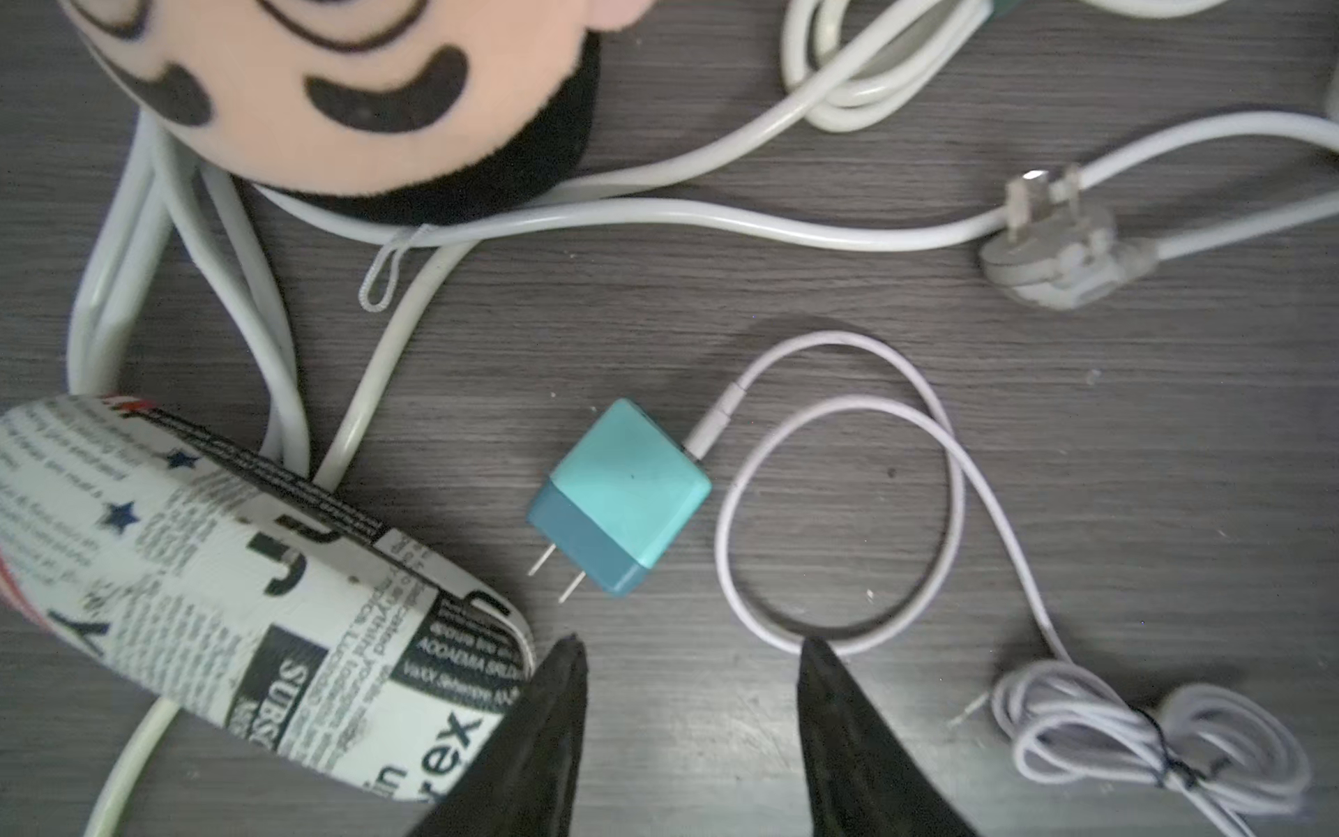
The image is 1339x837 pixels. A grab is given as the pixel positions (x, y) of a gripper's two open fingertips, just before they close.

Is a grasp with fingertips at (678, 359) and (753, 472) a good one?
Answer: Yes

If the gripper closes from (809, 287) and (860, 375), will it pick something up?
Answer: No

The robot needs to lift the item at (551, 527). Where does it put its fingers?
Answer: [[692, 365], [744, 455]]

